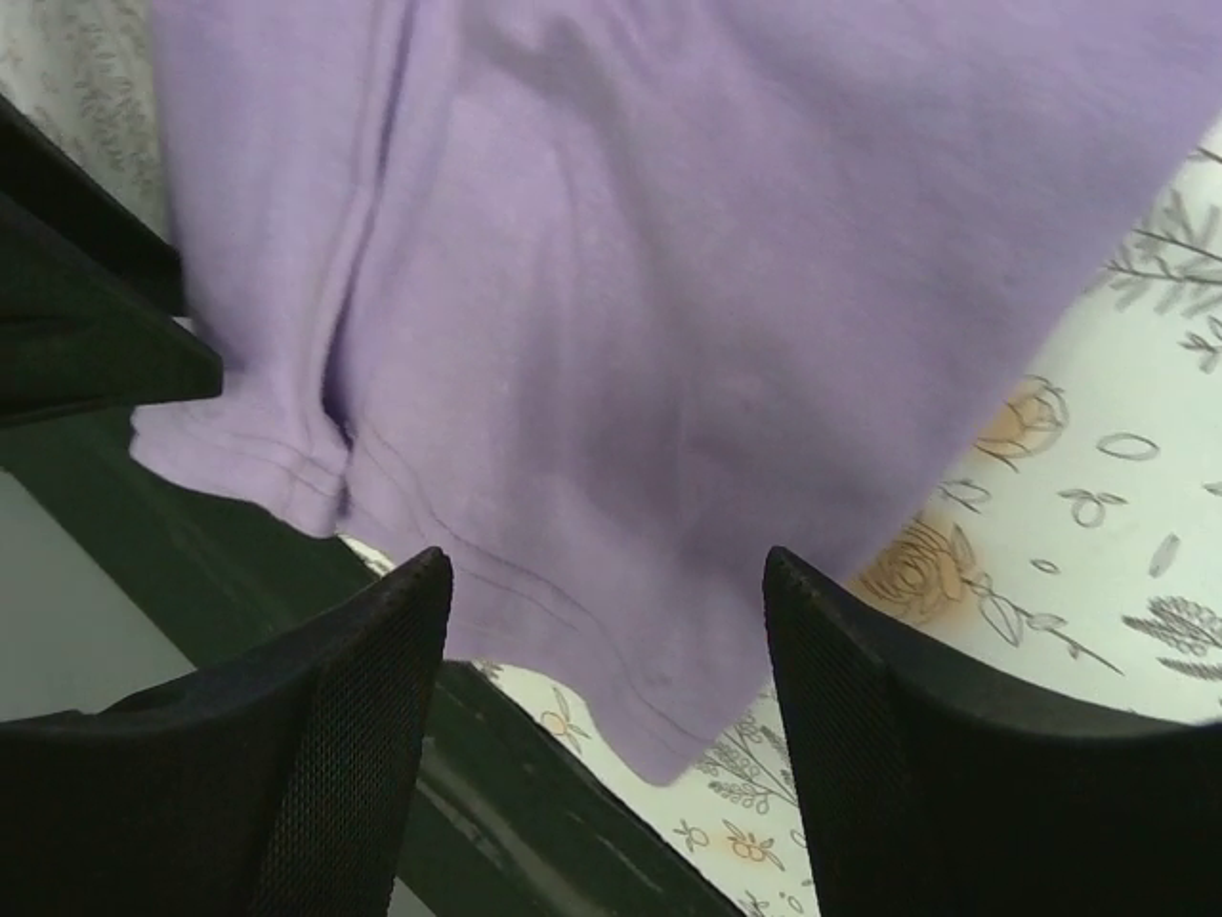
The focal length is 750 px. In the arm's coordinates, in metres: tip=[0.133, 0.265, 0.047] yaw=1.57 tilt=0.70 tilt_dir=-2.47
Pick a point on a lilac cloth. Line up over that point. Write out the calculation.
Lilac cloth: pixel (596, 297)
Where the gripper would land: (665, 511)
Gap right in the image ≈ -0.017 m
Gap up in the image ≈ 0.048 m
Image right, in the arm's axes = (cos(yaw), sin(yaw)) = (cos(1.57), sin(1.57)) = (0.001, 1.000)
Image up, in the arm's axes = (-sin(yaw), cos(yaw)) = (-1.000, 0.001)
Move = gap right × image right + gap up × image up = -0.017 × (0.001, 1.000) + 0.048 × (-1.000, 0.001) = (-0.048, -0.017) m
Goal = tip + move = (0.133, 0.265) + (-0.048, -0.017) = (0.085, 0.248) m
Length of the move = √((-0.048)² + (-0.017)²) = 0.051 m
Lined up before moving (within 0.02 m)? 0.051 ≥ 0.02, so no
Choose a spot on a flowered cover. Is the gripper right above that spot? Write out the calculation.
Flowered cover: pixel (1062, 553)
Where the gripper would land: (665, 511)
Gap right in the image ≈ 0.081 m
Gap up in the image ≈ 0.005 m (measured parallel to the ground, though from here the point appears below the landing spot)
Image right, in the arm's axes = (cos(yaw), sin(yaw)) = (cos(1.57), sin(1.57)) = (0.001, 1.000)
Image up, in the arm's axes = (-sin(yaw), cos(yaw)) = (-1.000, 0.001)
Move = gap right × image right + gap up × image up = 0.081 × (0.001, 1.000) + 0.005 × (-1.000, 0.001) = (-0.005, 0.081) m
Goal = tip + move = (0.133, 0.265) + (-0.005, 0.081) = (0.128, 0.346) m
Length of the move = √((-0.005)² + 0.081²) = 0.081 m
Lined up (within 0.02 m)? 0.081 ≥ 0.02, so no
